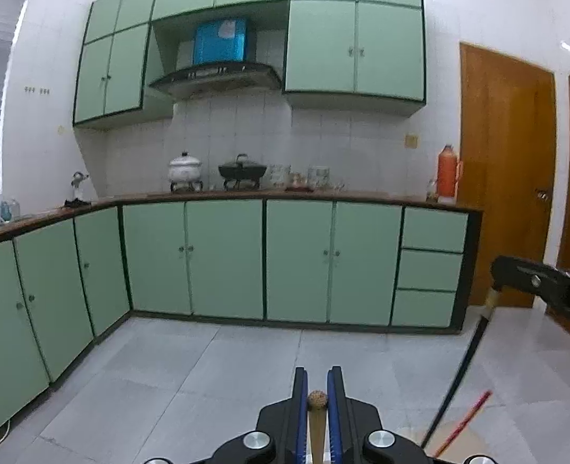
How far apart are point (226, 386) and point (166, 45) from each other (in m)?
2.269

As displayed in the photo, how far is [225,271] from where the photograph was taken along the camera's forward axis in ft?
6.093

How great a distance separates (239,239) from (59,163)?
1.455 metres

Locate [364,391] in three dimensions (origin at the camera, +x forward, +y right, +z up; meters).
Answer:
(1.265, 0.342, -0.686)

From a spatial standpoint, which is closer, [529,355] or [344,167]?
[529,355]

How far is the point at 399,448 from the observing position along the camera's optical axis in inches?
2.51

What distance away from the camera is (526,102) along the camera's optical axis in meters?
1.879

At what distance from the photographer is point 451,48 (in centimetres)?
191.0

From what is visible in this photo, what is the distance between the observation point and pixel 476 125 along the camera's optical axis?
1990mm

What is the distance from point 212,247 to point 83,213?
2.574 ft

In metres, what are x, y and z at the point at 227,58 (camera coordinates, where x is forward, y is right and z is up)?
(1.877, -0.387, 1.130)

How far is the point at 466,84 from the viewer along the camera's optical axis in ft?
6.381

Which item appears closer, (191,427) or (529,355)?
(191,427)

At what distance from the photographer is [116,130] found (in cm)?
235.7

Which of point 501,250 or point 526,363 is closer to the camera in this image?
point 526,363

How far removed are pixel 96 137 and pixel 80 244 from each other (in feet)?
3.863

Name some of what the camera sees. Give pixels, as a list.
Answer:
- wooden chopstick [317,435]

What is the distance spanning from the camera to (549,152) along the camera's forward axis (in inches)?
75.38
